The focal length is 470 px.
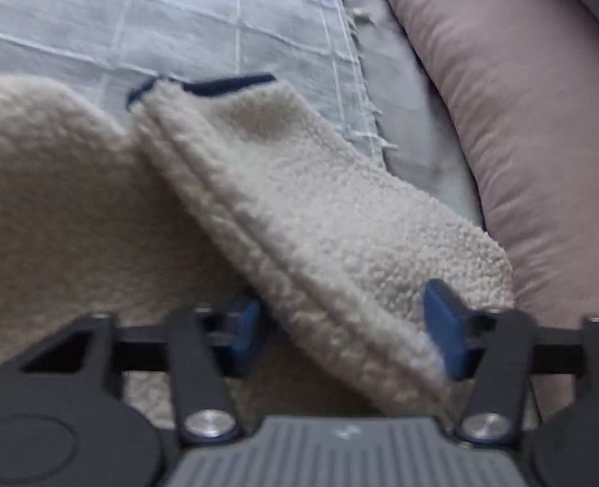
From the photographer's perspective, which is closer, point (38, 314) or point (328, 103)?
point (38, 314)

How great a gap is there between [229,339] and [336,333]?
0.095 feet

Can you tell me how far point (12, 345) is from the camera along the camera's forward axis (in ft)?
0.393

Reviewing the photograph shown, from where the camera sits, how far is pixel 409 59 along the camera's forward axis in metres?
0.360

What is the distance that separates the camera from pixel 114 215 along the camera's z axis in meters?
0.146

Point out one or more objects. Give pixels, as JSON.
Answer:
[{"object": "sleeve", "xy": [314, 213]}]

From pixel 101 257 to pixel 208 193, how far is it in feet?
0.145

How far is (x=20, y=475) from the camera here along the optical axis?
0.046m

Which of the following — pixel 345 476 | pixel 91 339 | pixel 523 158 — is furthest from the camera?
pixel 523 158

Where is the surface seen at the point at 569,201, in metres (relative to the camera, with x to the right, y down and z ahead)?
(0.147, -0.020, 0.227)

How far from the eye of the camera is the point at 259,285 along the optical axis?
0.389ft

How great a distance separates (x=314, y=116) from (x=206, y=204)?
7.4 cm

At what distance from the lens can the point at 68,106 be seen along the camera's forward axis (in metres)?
0.136

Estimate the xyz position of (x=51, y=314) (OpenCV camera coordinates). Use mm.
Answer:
(-77, 24, 131)

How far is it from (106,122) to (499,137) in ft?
0.751

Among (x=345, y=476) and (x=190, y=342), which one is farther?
(x=190, y=342)

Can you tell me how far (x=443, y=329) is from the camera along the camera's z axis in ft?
0.351

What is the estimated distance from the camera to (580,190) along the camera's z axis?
0.224 m
